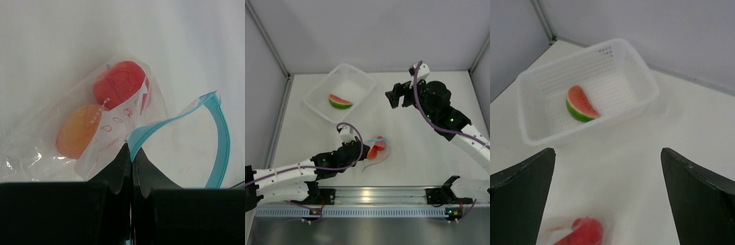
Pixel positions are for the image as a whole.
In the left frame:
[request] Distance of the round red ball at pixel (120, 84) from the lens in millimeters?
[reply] Maybe 220 millimeters.
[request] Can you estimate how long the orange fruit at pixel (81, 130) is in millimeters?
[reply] Estimated 68 millimeters.
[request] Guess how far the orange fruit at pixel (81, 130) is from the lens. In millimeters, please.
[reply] It's 211 millimeters away.
